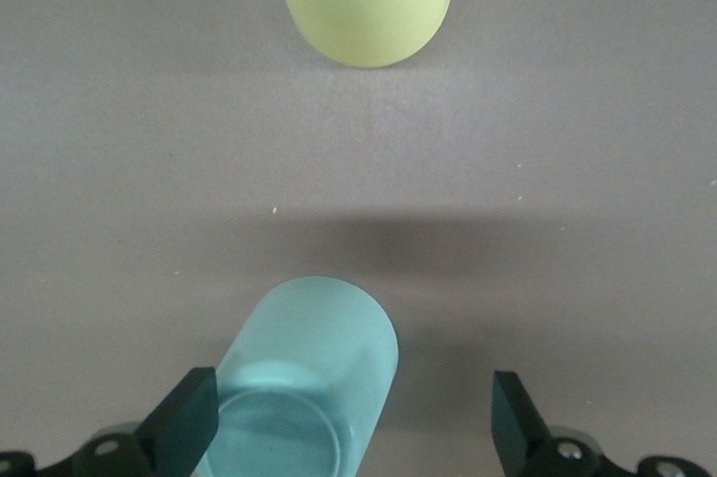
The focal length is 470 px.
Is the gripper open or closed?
The gripper is open, with its two fingers spread wide apart.
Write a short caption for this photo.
A robot gripper hovers over a grey surface holding a light blue cup and a partly visible yellow-green object.
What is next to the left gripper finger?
A light blue cup is right next to the left gripper finger.
